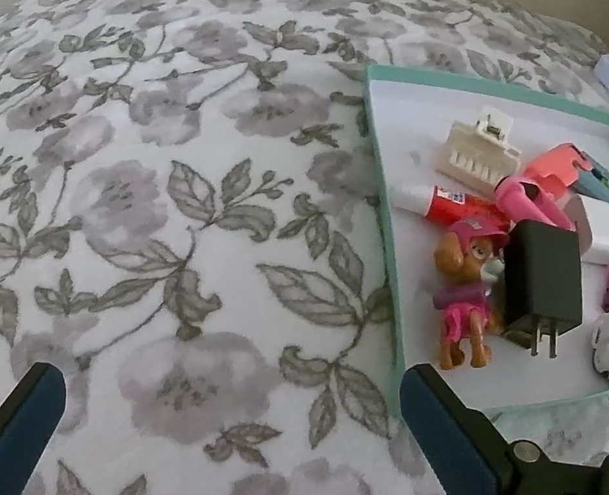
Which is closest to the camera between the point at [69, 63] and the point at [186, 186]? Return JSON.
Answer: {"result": "point at [186, 186]"}
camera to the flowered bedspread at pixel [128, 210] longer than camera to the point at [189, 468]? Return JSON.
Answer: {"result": true}
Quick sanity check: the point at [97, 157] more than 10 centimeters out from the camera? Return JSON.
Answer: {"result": true}
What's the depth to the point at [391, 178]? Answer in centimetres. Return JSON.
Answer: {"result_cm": 25.3}
